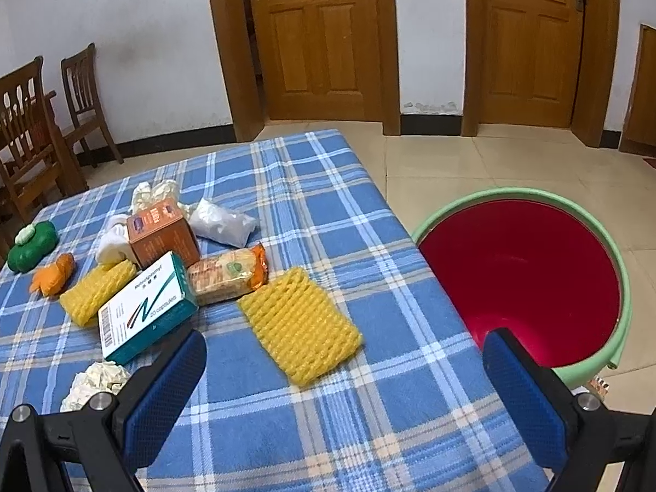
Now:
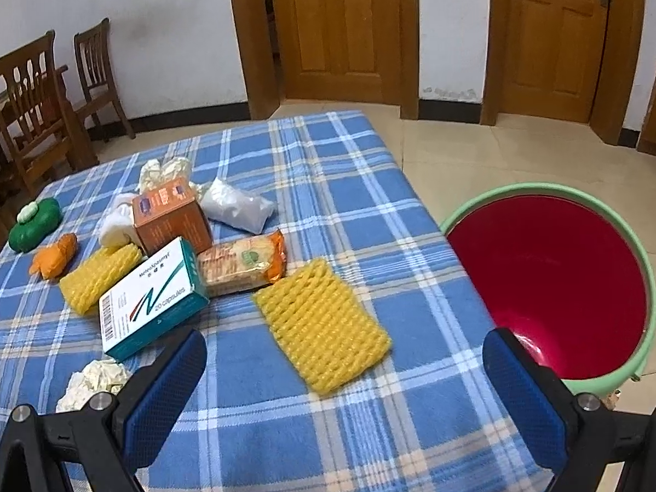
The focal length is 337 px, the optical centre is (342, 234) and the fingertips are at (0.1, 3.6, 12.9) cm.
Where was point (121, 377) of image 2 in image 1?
[121, 376]
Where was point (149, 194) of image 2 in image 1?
[142, 213]
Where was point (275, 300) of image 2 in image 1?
[257, 304]
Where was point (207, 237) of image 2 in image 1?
[195, 251]
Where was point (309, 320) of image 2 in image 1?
[288, 321]
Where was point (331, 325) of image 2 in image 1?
[307, 324]
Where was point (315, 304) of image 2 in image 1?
[293, 307]
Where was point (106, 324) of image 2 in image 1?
[105, 332]
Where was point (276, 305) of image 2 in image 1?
[258, 309]
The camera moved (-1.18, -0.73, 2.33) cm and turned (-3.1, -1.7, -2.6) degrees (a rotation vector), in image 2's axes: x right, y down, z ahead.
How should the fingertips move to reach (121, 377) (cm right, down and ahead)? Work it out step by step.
In image 1: (121, 376)
Lens distortion: significant, but it mostly cancels in the depth
Corrected for the turn = (121, 376) rotated by (3.1, 1.7, 2.6) degrees = (134, 343)
Shift in y = 343 − 377 = -34 px
Pixels from centre = 343 − 234 = 109 px
Depth = (focal length × move down − pixels from centre × move ahead) ÷ shift = (337 × (-0.73) − 109 × 2.33) ÷ (-34) = (-246.01 − 253.97) ÷ (-34) = -499.98 ÷ (-34) = 14.7 cm
Right of the camera ≈ -12.5 cm
Down from the camera ≈ 8.0 cm
From the fingertips = (right, down, depth) − fingertips = (-12.5, 8.0, 14.7) − (0.1, 3.6, 12.9) = (-12.6, 4.4, 1.8) cm
Would closing now pinch that exact spot? no
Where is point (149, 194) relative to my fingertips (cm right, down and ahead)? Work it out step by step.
In image 1: (142, 213)
Lens distortion: too large to triangulate
Depth ≈ 22.6 cm
Right of the camera ≈ -14.8 cm
Down from the camera ≈ -3.1 cm
From the fingertips = (right, down, depth) − fingertips = (-14.8, -3.1, 22.6) − (0.1, 3.6, 12.9) = (-14.9, -6.7, 9.7) cm
Would closing now pinch that exact spot? no
